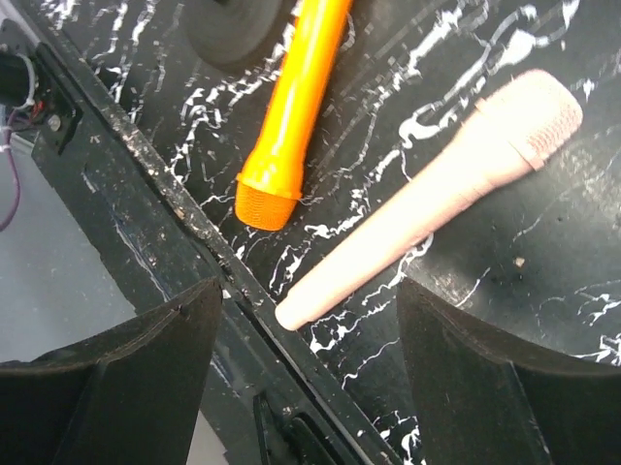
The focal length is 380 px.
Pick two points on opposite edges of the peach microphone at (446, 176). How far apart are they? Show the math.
Physical size ~ 17.8 cm
Endpoints: (317, 264), (569, 94)
Size in the image = sqrt((569 - 317)**2 + (264 - 94)**2) = 304 px
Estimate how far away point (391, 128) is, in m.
0.267
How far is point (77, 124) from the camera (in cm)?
44.8
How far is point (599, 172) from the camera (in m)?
0.213
